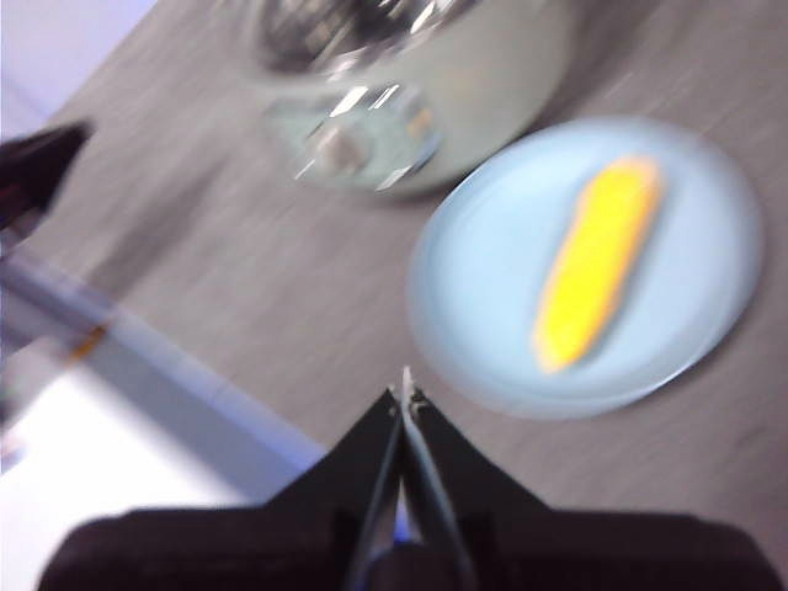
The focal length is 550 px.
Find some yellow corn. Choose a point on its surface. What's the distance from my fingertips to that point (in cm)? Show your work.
Where the fingertips would meet: at (403, 400), depth ~ 13.4 cm
Yellow corn: at (617, 206), depth ~ 33.4 cm
Ahead = object depth - fingertip depth = 33.4 - 13.4 = 20.0 cm
Right of the fingertips ~ 12.8 cm
Down from the fingertips ~ -7.8 cm
Straight-line distance = sqrt(ahead**2 + right**2 + down**2) = sqrt(20.0**2 + 12.8**2 + (-7.8)**2) = 25.0 cm
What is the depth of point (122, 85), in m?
0.72
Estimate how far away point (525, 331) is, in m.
0.35
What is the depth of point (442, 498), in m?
0.08
